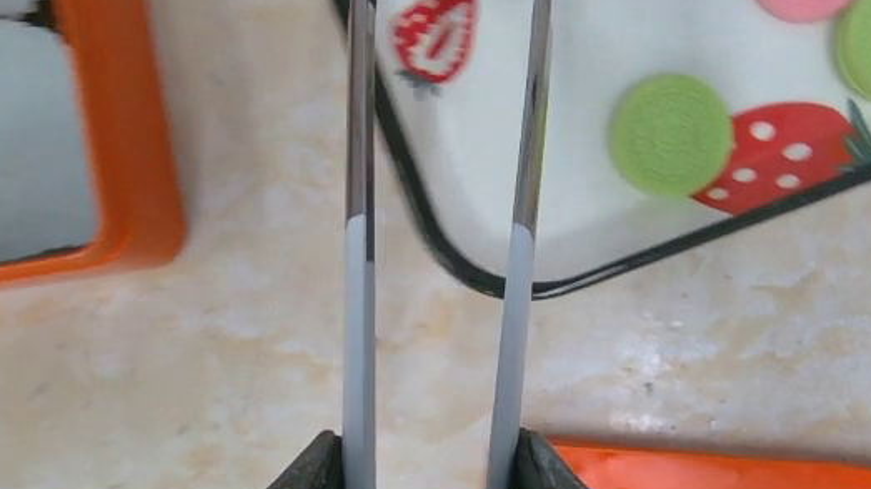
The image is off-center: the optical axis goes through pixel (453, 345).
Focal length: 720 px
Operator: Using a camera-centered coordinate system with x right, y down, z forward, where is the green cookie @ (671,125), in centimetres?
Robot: (8.1, -8.2, 26.6)
